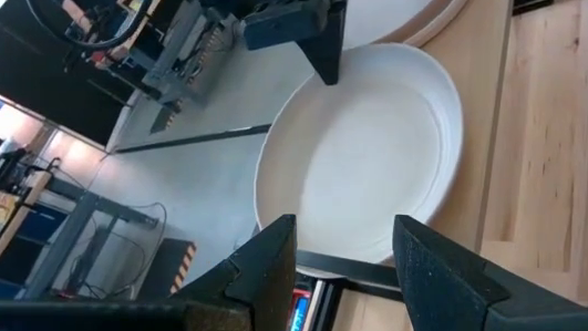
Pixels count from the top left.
What distance is the off-white plate located at (360, 156) from the camera at?
Answer:
roughly 31 centimeters
Estimate how far from the lens point (224, 291) is.
Answer:
roughly 6 centimeters
I'm trying to tell which is farther from the camera, point (181, 63) or point (177, 249).
Answer:
point (181, 63)
Let me know the depth of point (20, 93).
Answer:
roughly 426 centimeters
Work out whether point (476, 79) or point (110, 290) is the more distant one.
Answer:
point (110, 290)
Looking at this photo, what's the depth of point (49, 228)?
Answer:
roughly 287 centimeters
how far is point (476, 79) from the off-white plate located at (360, 156) in real life
Answer:
roughly 11 centimeters
